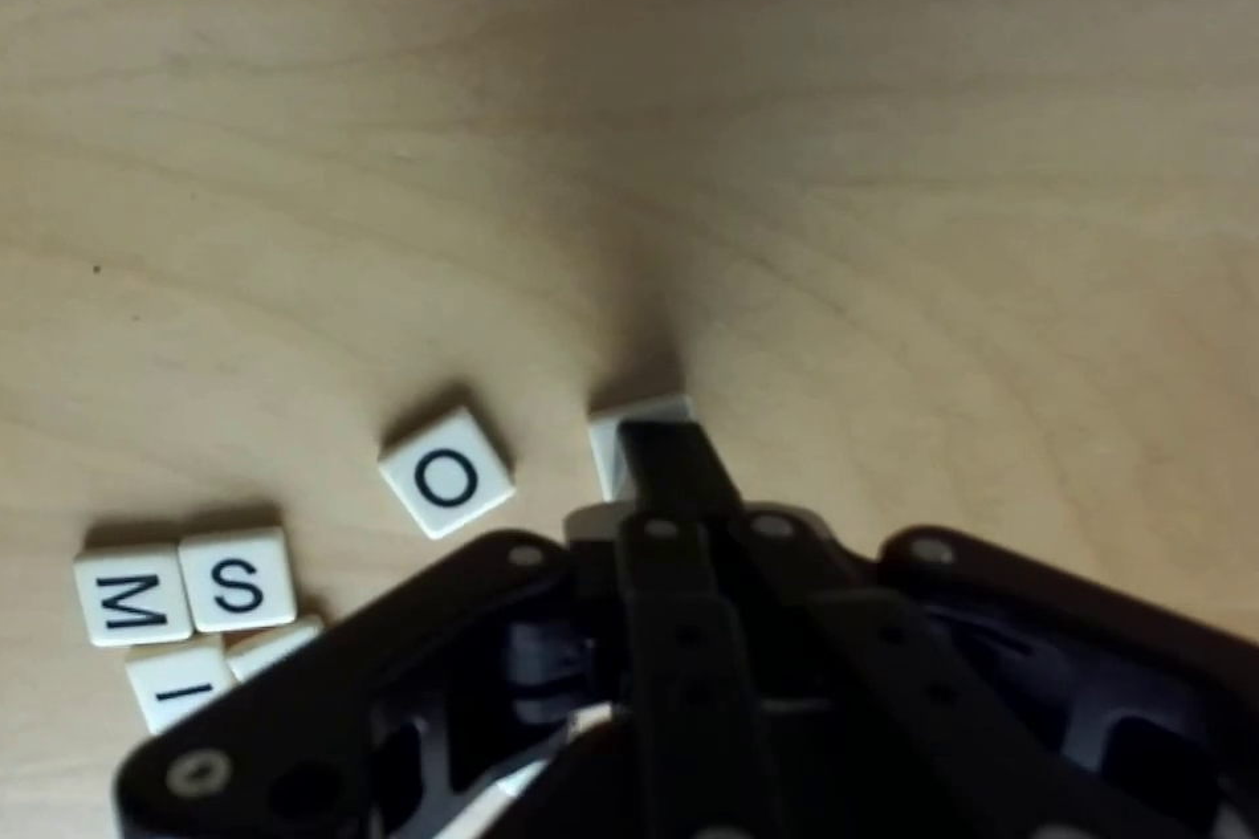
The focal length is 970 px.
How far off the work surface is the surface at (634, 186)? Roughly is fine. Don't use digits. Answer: Zero centimetres.
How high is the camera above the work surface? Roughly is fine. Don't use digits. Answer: Sixteen centimetres.
